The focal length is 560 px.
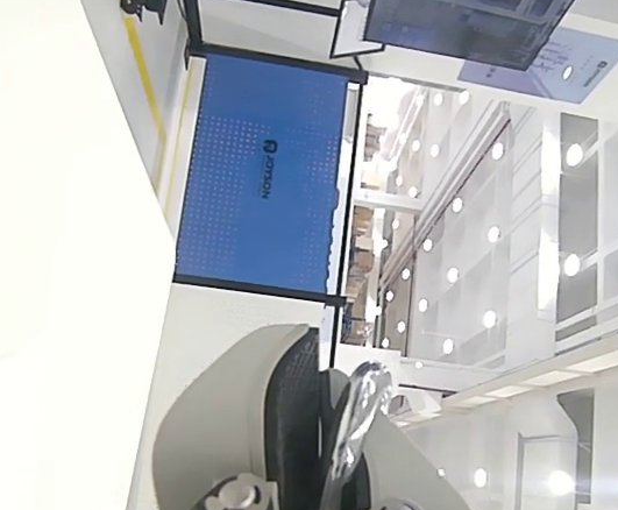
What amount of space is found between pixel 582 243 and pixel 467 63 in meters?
3.710

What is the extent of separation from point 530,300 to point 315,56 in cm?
431.7

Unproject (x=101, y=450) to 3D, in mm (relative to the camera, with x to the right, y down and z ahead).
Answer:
(-189, 174, 485)

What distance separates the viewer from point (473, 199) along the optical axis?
7.714 metres

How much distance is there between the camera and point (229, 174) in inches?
139.50

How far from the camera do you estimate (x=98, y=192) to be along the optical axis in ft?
1.352

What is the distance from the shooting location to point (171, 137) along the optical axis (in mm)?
3543

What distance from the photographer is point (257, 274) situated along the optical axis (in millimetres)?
3380

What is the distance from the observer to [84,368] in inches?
16.32

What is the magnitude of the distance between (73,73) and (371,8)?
2.617 meters

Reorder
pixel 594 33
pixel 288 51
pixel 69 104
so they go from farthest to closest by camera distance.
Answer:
pixel 288 51 → pixel 594 33 → pixel 69 104

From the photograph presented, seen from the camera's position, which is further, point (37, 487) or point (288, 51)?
point (288, 51)

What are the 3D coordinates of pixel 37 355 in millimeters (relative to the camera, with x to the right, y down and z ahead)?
(-162, 59, 330)

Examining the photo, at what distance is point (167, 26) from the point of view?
3.154m

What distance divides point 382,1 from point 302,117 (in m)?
1.099

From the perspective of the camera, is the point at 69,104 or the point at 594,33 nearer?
the point at 69,104

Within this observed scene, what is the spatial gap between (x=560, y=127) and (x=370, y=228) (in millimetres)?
2635

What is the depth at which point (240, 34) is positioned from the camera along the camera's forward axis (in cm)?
365.1

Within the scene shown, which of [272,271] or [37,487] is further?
[272,271]

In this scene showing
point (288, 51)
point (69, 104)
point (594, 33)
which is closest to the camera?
point (69, 104)

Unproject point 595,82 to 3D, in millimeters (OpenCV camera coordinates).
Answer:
(1738, -1041, 3571)

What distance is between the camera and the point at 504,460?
726.4 centimetres

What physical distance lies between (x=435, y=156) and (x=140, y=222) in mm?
7453
